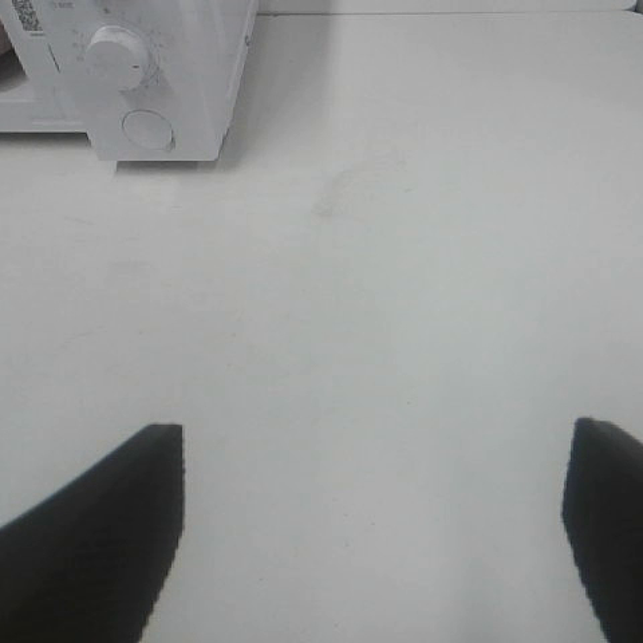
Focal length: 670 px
the round button at pixel (148, 127) side-to-side offset relative to the gripper: Left by 14.9 centimeters
forward reach from the fingertips to the round button at pixel (148, 127): 37.7 centimeters
Hand cam up/down from the gripper's centerline for the round button at pixel (148, 127): Up
